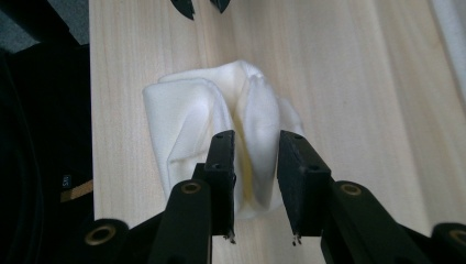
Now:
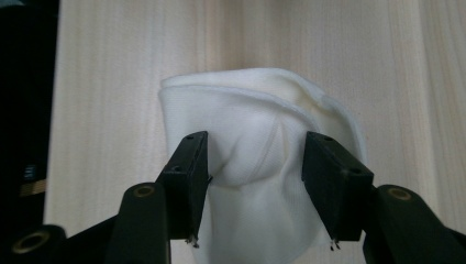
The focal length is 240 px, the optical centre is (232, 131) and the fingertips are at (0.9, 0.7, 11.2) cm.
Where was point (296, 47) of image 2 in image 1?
[277, 40]
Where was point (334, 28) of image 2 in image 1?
[307, 21]
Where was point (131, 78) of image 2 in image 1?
[150, 81]
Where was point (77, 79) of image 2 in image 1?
[108, 87]
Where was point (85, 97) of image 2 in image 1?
[115, 100]
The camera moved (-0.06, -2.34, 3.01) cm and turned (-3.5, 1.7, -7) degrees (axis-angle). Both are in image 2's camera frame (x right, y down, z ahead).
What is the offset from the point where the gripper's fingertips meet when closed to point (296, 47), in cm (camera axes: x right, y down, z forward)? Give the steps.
Match in image 1: (277, 40)
Lens distortion: small
Without the rotation = (277, 40) rotated by (3.5, -1.7, 7) degrees = (283, 29)
Parallax in y = 29 − 47 = -18 px
Pixels from centre = 29 − 131 = -102 px
Depth = (focal length × move down − pixels from centre × move ahead) ÷ parallax = (240 × (-2.34) − (-102) × 3.01) ÷ (-18) = (-561.6 − (-307.02)) ÷ (-18) = -254.58 ÷ (-18) = 14.1 cm
Right of the camera = (x − centre x) × depth ÷ focal length = (296 − 232) × 14.1 ÷ 240 = 3.8 cm
Down from the camera = (y − centre y) × depth ÷ focal length = (47 − 131) × 14.1 ÷ 240 = -4.9 cm
From the fingertips = (right, down, depth) − fingertips = (3.8, -4.9, 14.1) − (0.9, 0.7, 11.2) = (2.9, -5.6, 2.9) cm
Between the fingers? no
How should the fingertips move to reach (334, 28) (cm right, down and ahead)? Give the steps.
Match in image 1: (307, 21)
Lens distortion: small
Without the rotation = (307, 21) rotated by (3.5, -1.7, 7) degrees = (315, 14)
Parallax in x = 315 − 334 = -19 px
Pixels from centre = 315 − 232 = 83 px
Depth = (focal length × move right − pixels from centre × move ahead) ÷ parallax = (240 × (-0.06) − 83 × 3.01) ÷ (-19) = (-14.4 − 249.83) ÷ (-19) = -264.23 ÷ (-19) = 13.9 cm
Right of the camera ≈ 6.0 cm
Down from the camera ≈ -6.1 cm
From the fingertips = (right, down, depth) − fingertips = (6.0, -6.1, 13.9) − (0.9, 0.7, 11.2) = (5.1, -6.8, 2.7) cm
Between the fingers? no
